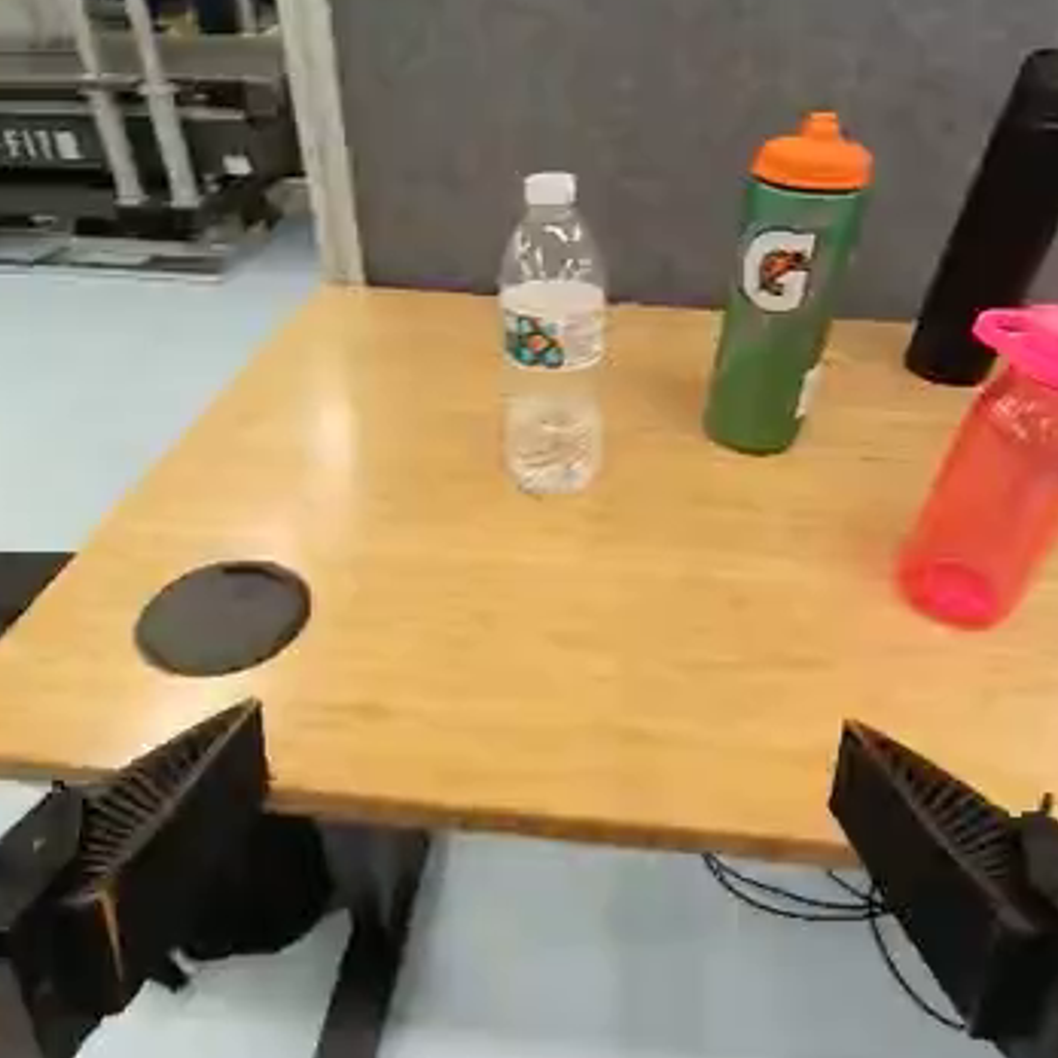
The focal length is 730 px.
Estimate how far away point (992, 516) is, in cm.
37.2
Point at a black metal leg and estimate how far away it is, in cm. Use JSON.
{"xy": [376, 864], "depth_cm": 83.2}
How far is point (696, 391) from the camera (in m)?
0.622
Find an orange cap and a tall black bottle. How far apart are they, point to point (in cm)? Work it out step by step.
Orange cap: pixel (815, 157), depth ≈ 42.5 cm
Tall black bottle: pixel (1047, 132), depth ≈ 51.8 cm
Difference across the image ≈ 21.7 cm
Depth difference = 51.8 - 42.5 = 9.3 cm
Total distance = √(difference across the image² + depth difference²) = √(21.7² + 9.3²) = 23.6 cm
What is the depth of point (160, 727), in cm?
33.6
